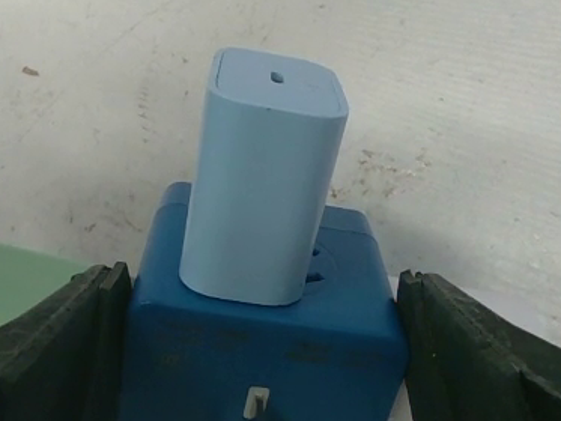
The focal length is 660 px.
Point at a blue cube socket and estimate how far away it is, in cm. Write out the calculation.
Location: (257, 384)
Edge pixels: (126, 339), (401, 382)
Apparent size = sqrt((401 - 126)^2 + (382 - 339)^2) = 278 px
Real size: about 5.7 cm
Distance = focal length * real size / apparent size = 660 * 5.7 / 278 = 13.5 cm
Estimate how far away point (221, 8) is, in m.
0.296
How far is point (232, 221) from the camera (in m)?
0.124
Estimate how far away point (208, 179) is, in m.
0.122
